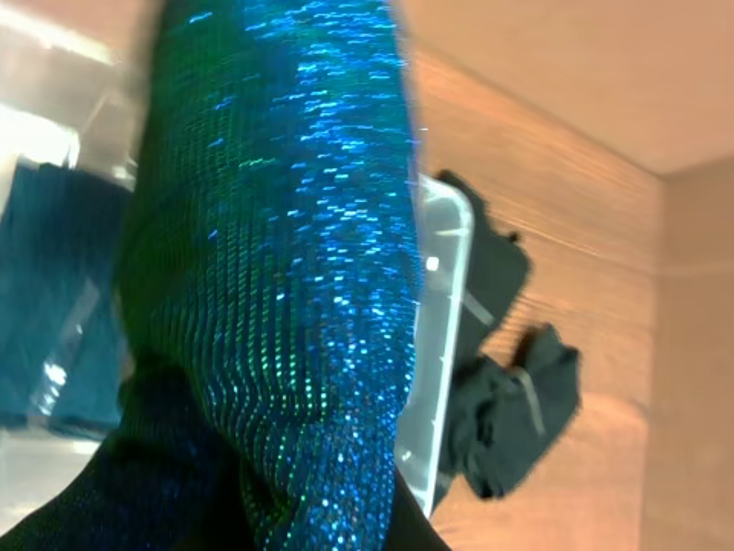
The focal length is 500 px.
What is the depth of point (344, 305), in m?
0.079
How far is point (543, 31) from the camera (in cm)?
54.0
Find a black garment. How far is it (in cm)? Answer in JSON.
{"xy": [511, 406], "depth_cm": 57.9}
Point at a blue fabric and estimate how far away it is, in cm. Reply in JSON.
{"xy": [32, 372], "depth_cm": 33.5}
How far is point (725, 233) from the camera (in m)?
0.760
